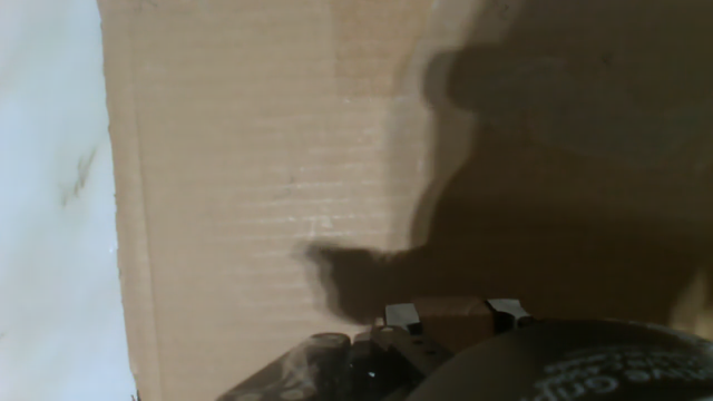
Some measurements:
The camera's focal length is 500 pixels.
Could you estimate how far point x=393, y=272 is from the camera? 0.238 m
Estimate depth: point x=575, y=193. 0.233 m
Tell me the distance from the camera to point x=214, y=335. 0.243 m
Distance of point x=393, y=272 relative to point x=613, y=293? 0.103 m
i need the depth for point x=20, y=383 0.251 m
Tell me how far into the scene point x=292, y=57 sits, measured from the camera. 0.231 m
